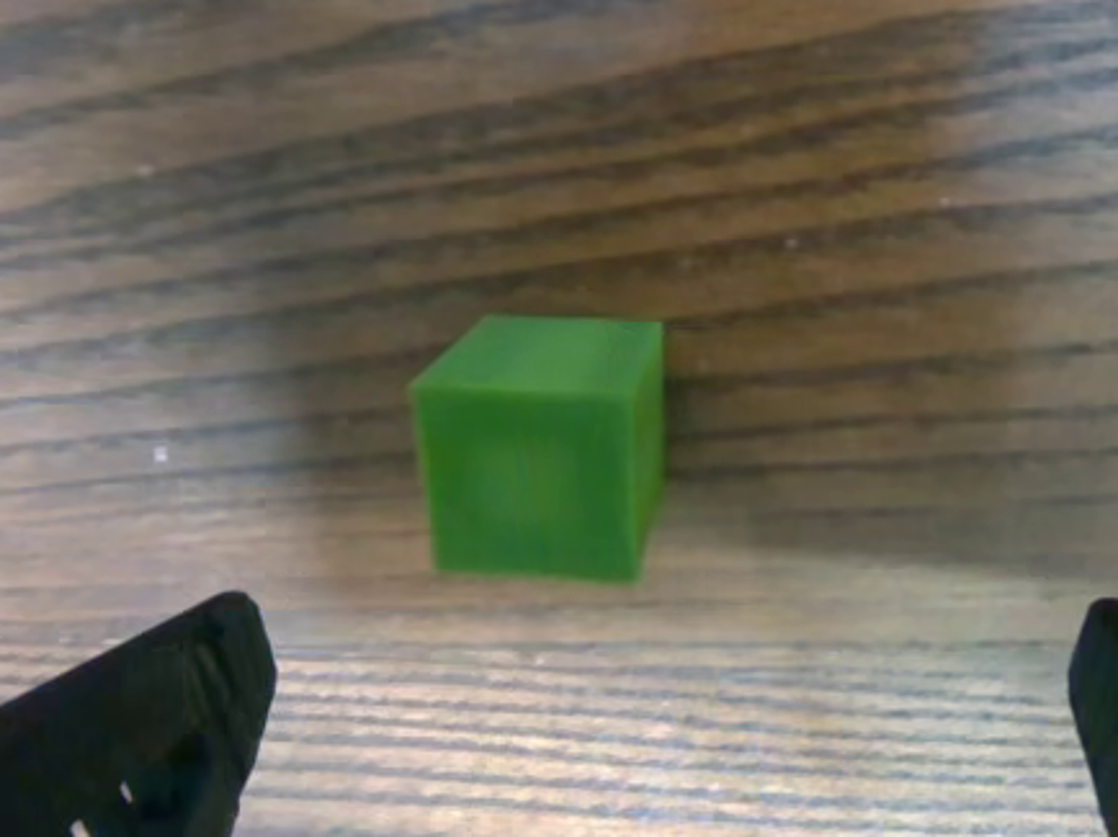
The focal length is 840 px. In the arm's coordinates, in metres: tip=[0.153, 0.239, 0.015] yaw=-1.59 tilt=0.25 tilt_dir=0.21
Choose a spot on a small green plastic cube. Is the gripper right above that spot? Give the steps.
Small green plastic cube: at (534, 449)
Spot straight below the gripper: (708, 504)
Offset right in the image ~ -0.017 m
Offset up in the image ~ 0.021 m
Image right, in the arm's axes = (cos(yaw), sin(yaw)) = (cos(-1.59), sin(-1.59)) = (-0.019, -1.000)
Image up, in the arm's axes = (-sin(yaw), cos(yaw)) = (1.000, -0.019)
Move = offset right * image right + offset up * image up = -0.017 * (-0.019, -1.000) + 0.021 * (1.000, -0.019) = (0.021, 0.017) m
Goal = tip + move = (0.153, 0.239) + (0.021, 0.017) = (0.174, 0.256) m
Length of the move = sqrt(0.021**2 + 0.017**2) = 0.027 m
Lined up (within 0.02 m)? 0.027 >= 0.02, so no
